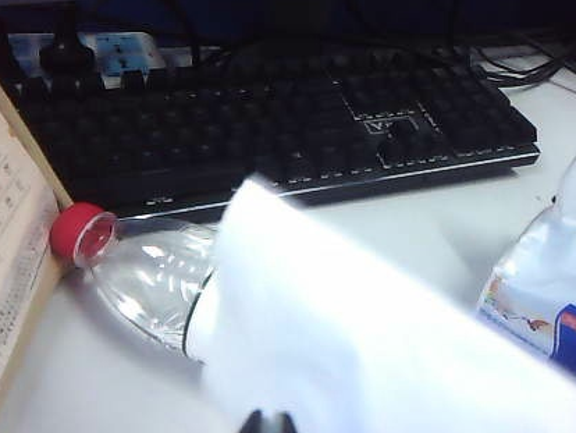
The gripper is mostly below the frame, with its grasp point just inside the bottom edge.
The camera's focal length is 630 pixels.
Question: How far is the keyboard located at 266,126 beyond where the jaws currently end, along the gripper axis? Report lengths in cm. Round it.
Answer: 35

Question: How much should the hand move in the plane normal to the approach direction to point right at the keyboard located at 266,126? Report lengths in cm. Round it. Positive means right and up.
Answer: [-4, -11]

